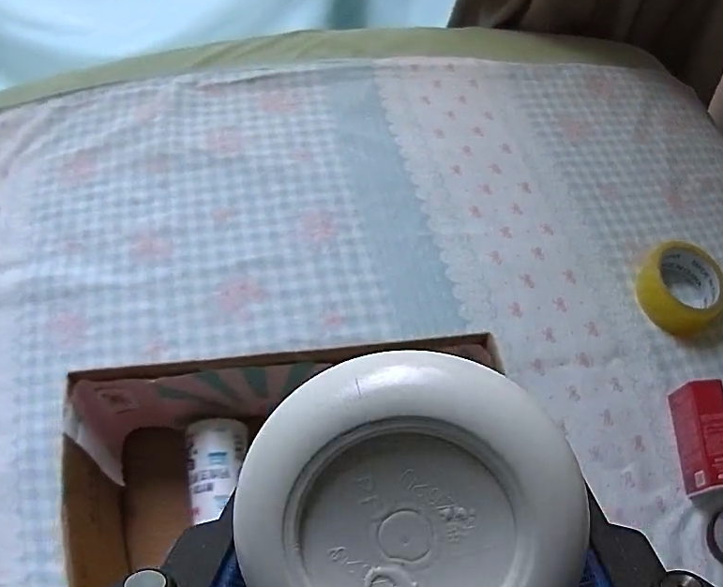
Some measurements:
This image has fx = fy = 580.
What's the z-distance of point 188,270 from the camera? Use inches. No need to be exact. 21
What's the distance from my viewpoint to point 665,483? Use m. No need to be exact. 0.45
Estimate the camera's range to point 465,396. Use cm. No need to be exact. 9
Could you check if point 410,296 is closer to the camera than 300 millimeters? no
